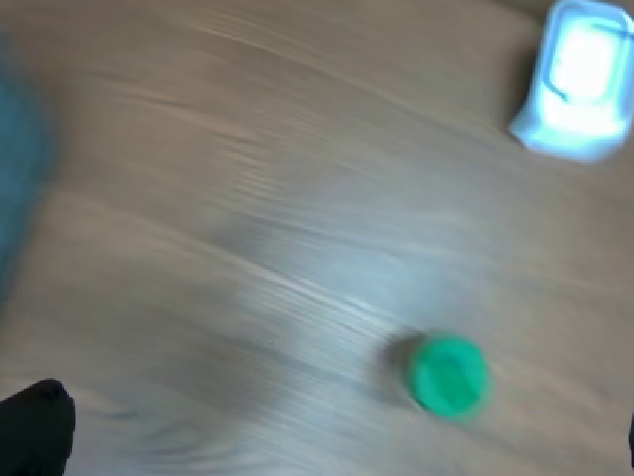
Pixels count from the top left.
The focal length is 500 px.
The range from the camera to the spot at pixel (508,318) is twenty inches.
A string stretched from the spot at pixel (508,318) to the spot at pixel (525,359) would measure two inches.
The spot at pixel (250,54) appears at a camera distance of twenty inches.
